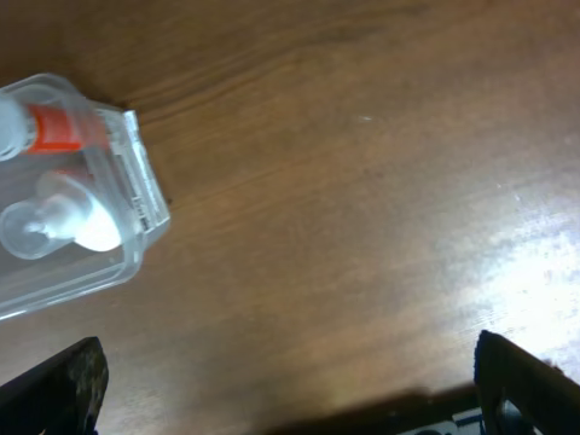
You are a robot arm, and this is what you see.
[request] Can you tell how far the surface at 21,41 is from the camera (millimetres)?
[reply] It's roughly 313 millimetres from the lens.
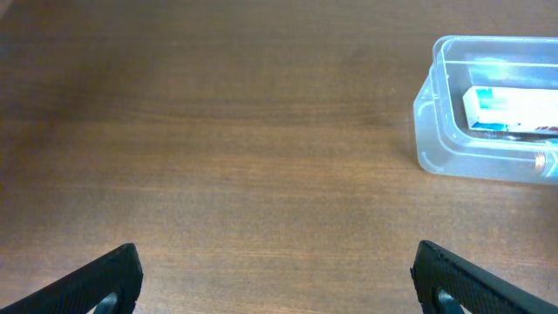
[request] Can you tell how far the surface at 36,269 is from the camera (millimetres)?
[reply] It's roughly 320 millimetres from the lens.
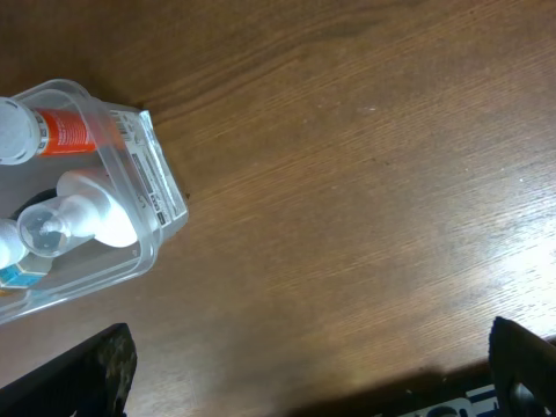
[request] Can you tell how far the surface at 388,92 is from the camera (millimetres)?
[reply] It's roughly 301 millimetres from the lens.
